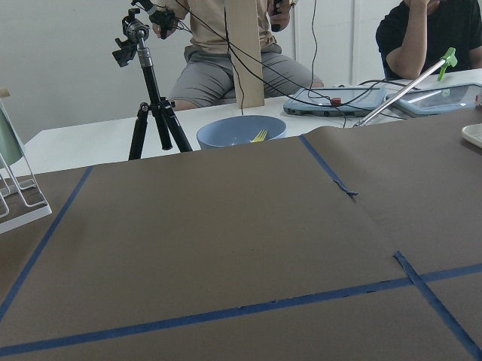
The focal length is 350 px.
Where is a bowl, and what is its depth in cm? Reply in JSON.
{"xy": [233, 131], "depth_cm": 83.5}
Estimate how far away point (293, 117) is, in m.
1.085
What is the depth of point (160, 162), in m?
0.635
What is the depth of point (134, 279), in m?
0.370
